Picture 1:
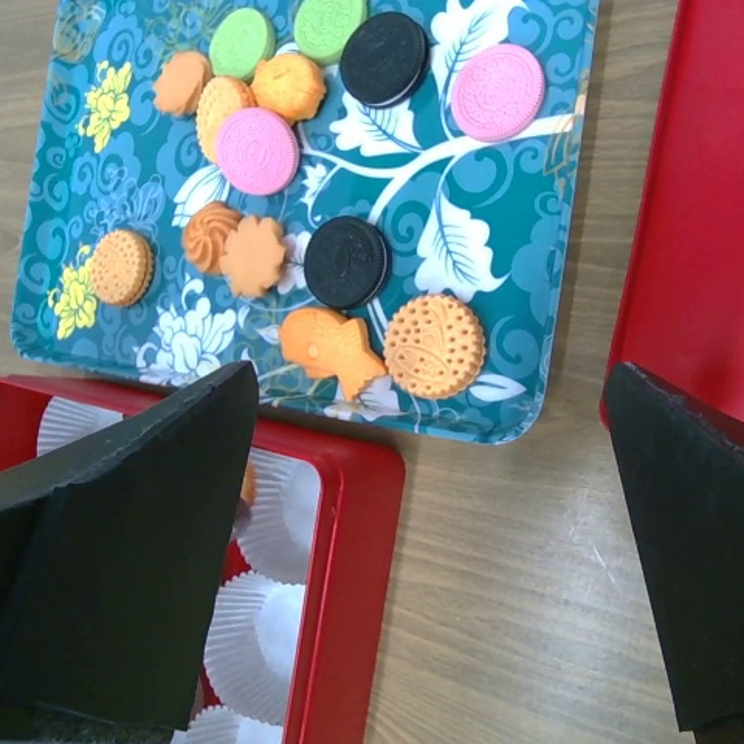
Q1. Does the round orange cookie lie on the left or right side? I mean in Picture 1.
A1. left

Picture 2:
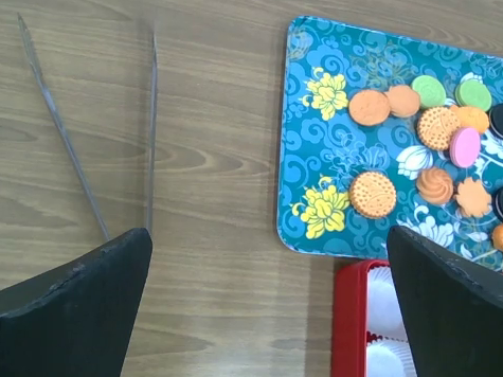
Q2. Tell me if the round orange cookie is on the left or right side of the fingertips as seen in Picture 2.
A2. right

